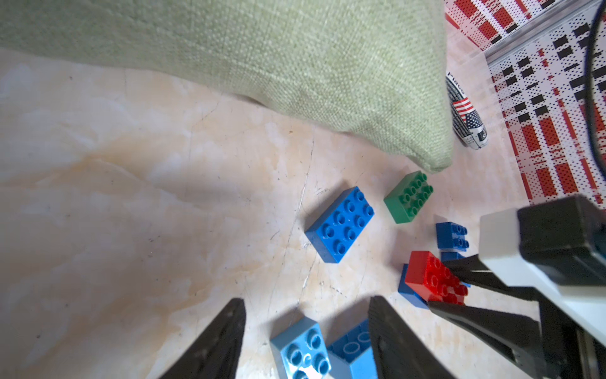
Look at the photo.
Ignoring sideways offset, the blue eight-stud brick at (341, 224) is ahead of the fingertips along the gripper's axis by 3.3 in.
The approach-axis offset between the TCP and the small dark blue brick at (451, 234) is 6.0 in.
Distance from the fingertips to the green brick at (408, 196): 7.3 in.
To be in line with the light blue two-by-two brick at (302, 347), the fingertips should slide 0.1 in to the left.
To be level with the light blue two-by-two brick at (302, 347), the gripper must still advance 0.8 in.
